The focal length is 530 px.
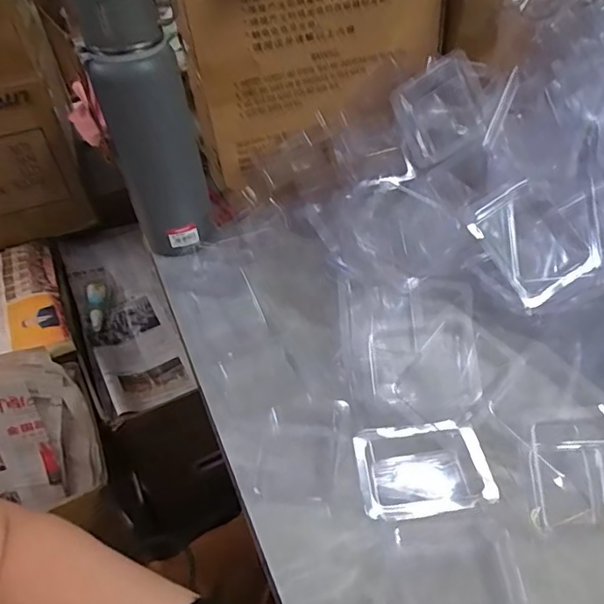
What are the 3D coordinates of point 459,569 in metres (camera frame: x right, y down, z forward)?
(0.105, 0.179, 0.344)

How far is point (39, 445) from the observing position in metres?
1.026

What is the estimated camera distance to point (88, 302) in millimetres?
1089

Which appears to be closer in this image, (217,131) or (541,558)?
(541,558)

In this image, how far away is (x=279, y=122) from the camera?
0.629 metres

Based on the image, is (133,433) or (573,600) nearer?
(573,600)

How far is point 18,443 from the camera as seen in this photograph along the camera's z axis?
0.998 meters

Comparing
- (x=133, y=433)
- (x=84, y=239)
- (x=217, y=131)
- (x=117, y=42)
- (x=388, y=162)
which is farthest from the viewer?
(x=84, y=239)

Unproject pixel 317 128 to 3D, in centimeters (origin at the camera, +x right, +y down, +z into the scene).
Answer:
(1.9, -20.5, 62.9)

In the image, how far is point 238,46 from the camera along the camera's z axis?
0.562 m

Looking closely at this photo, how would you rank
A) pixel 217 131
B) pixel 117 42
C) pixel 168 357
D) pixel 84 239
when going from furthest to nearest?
1. pixel 84 239
2. pixel 168 357
3. pixel 217 131
4. pixel 117 42

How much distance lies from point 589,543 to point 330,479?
18.4cm

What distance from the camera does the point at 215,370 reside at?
49.3 cm

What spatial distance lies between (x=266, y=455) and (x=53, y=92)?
93.7 centimetres

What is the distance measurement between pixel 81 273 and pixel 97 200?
22.4cm

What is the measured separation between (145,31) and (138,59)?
0.085ft

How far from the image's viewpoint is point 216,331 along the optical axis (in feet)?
1.722

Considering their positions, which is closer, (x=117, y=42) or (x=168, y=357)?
(x=117, y=42)

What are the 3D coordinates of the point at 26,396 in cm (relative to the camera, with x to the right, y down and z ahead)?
(-49.0, 16.9, 94.3)

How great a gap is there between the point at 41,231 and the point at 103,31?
83.6 cm

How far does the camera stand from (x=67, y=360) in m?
0.969

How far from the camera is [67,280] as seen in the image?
3.855 ft

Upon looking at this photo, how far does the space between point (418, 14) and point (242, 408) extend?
473 millimetres
